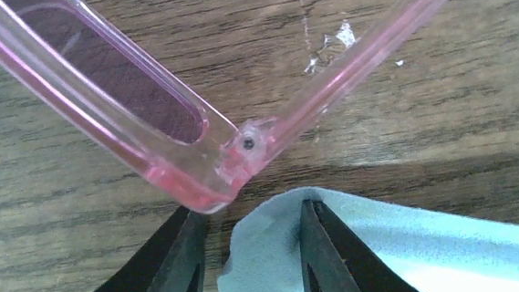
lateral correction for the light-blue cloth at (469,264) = right
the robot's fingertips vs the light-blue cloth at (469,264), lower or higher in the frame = higher
